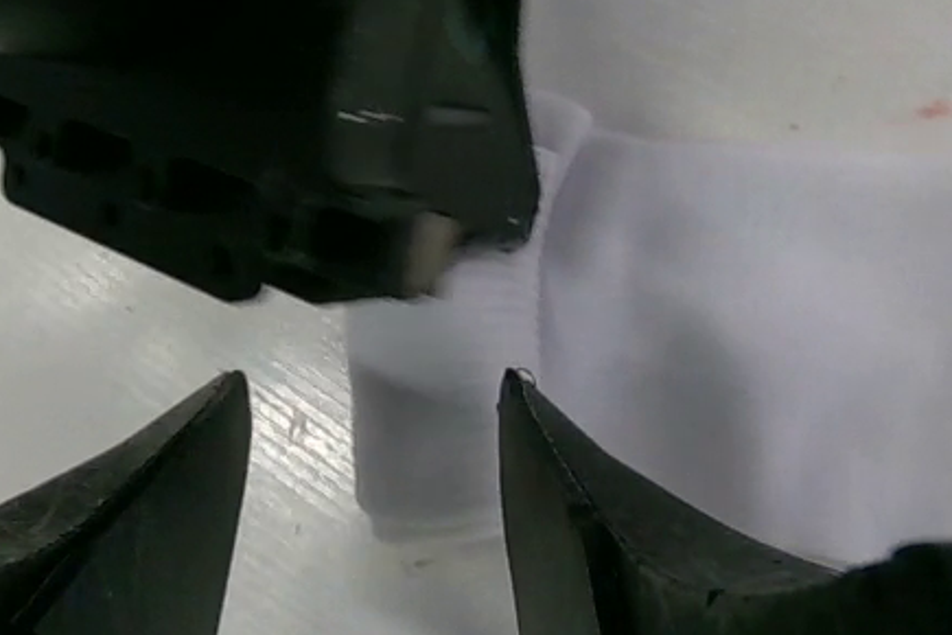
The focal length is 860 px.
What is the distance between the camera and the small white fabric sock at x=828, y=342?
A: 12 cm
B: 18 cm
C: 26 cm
B: 18 cm
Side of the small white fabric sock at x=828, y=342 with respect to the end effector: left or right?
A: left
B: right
B: right
